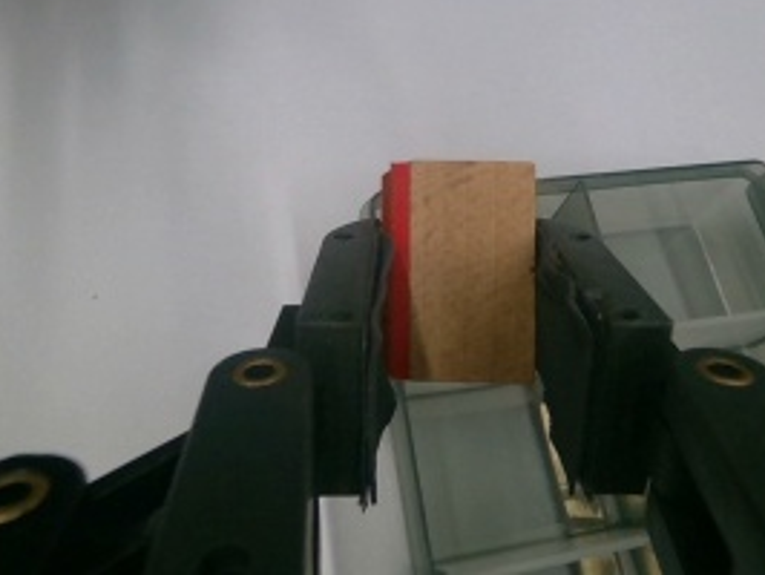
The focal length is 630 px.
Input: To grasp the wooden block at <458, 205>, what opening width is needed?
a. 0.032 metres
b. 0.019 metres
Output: b. 0.019 metres
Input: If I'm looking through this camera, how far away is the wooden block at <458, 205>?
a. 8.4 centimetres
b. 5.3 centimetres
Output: a. 8.4 centimetres
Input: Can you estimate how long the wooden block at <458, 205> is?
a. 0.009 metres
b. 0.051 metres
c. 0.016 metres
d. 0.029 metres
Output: d. 0.029 metres
